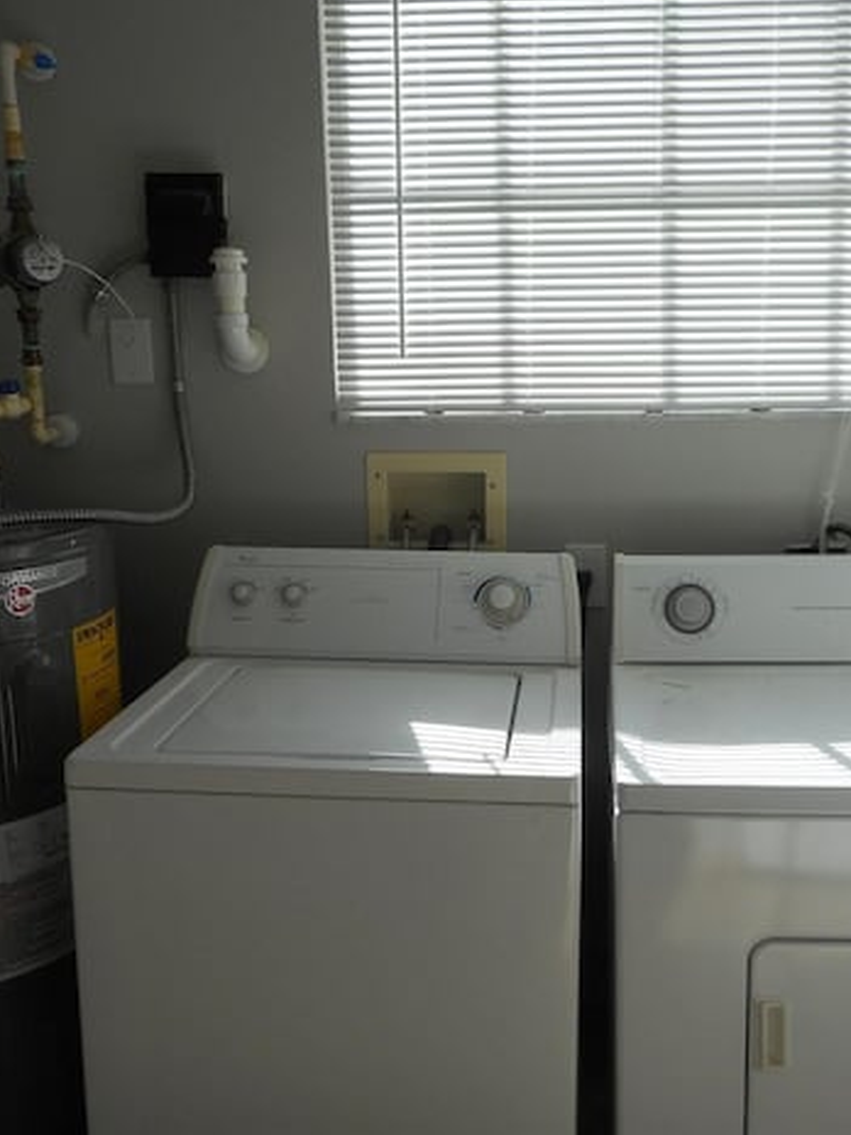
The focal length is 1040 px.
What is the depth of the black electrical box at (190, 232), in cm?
194.0
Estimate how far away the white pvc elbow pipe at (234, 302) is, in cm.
194.3
